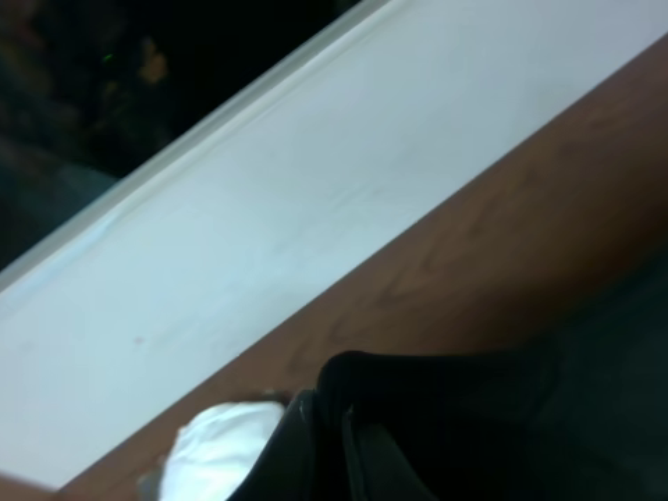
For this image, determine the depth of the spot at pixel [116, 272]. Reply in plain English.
The estimated depth of the spot at pixel [116, 272] from the camera is 0.674 metres.
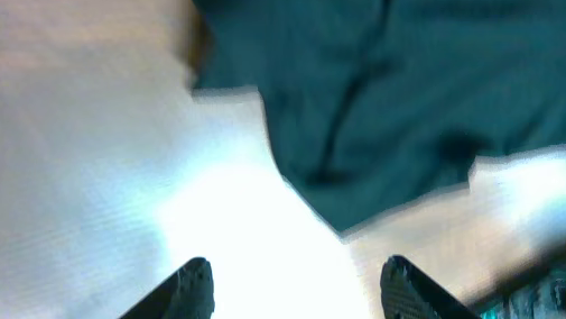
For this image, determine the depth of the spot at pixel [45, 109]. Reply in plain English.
The estimated depth of the spot at pixel [45, 109] from the camera is 0.266 metres.
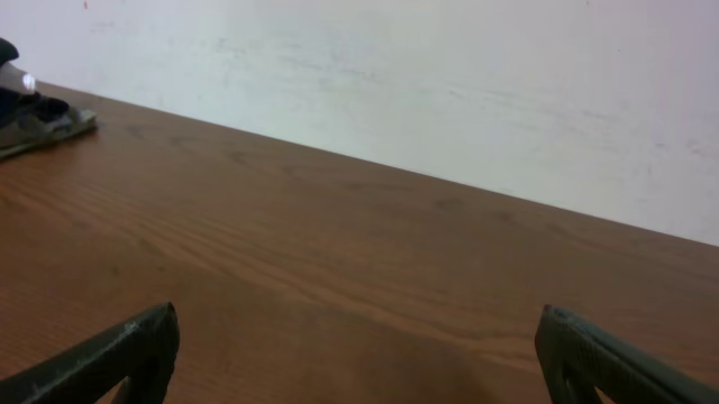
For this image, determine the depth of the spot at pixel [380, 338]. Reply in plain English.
The estimated depth of the spot at pixel [380, 338] from the camera is 0.313 metres.
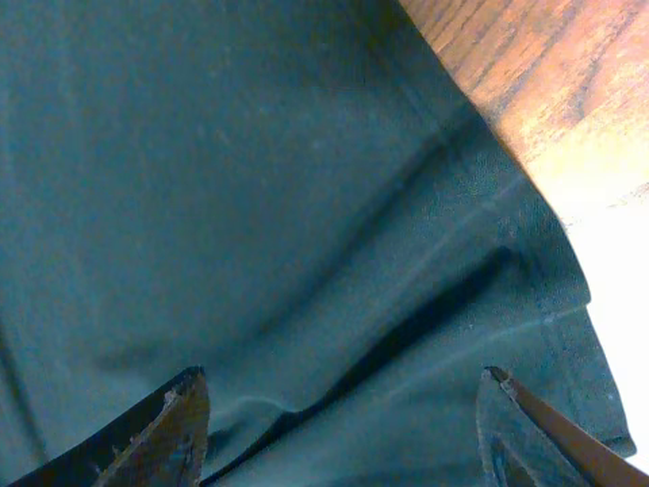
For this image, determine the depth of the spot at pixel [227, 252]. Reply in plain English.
The estimated depth of the spot at pixel [227, 252] from the camera is 0.231 metres.
